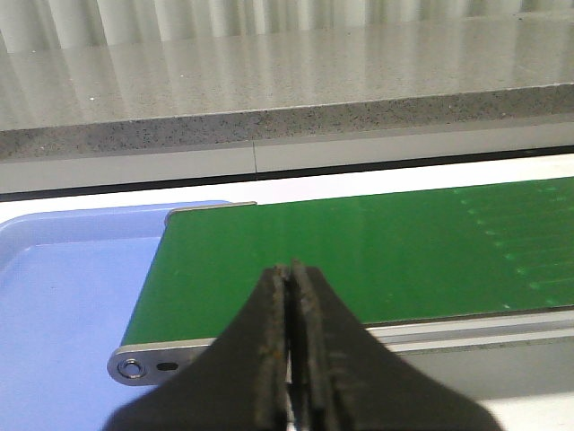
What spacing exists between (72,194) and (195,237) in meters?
0.311

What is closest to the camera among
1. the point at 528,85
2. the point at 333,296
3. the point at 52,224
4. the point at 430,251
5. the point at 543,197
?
the point at 333,296

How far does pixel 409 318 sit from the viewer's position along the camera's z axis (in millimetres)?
252

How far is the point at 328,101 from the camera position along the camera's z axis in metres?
0.539

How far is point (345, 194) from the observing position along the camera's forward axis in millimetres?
515

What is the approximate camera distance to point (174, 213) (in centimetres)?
37.5

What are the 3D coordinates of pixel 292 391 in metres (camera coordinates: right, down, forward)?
(0.001, 0.044, 0.099)

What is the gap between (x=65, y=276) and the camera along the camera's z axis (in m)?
0.415

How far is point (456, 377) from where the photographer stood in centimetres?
27.6

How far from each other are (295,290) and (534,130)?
22.11 inches

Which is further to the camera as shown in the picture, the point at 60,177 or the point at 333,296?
the point at 60,177

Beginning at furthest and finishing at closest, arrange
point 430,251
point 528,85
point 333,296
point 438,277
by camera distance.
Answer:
point 528,85, point 430,251, point 438,277, point 333,296

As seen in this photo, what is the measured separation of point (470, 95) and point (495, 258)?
0.983 feet

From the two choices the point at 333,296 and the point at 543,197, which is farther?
the point at 543,197

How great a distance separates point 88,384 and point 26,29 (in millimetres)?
969

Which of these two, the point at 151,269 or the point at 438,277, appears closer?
the point at 438,277

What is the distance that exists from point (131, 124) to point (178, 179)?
89 mm

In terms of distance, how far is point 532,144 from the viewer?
571 millimetres

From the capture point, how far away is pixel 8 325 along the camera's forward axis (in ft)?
1.190

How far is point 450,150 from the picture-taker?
0.570 m

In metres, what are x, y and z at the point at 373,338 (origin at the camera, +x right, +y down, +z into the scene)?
(0.016, 0.026, 0.080)

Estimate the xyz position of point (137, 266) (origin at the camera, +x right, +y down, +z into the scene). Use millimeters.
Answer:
(-142, 67, 419)

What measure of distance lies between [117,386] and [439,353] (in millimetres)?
213
